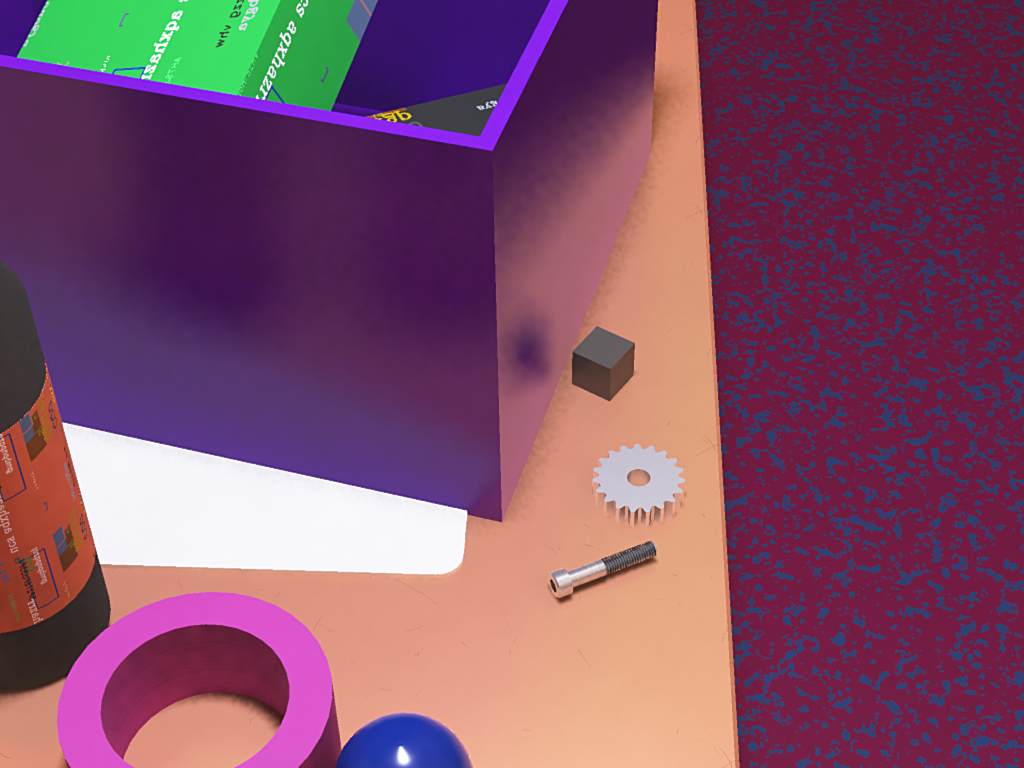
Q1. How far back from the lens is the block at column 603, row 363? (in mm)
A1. 898 millimetres

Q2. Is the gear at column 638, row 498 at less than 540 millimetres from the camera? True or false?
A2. false

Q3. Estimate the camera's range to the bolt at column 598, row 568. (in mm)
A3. 821 millimetres

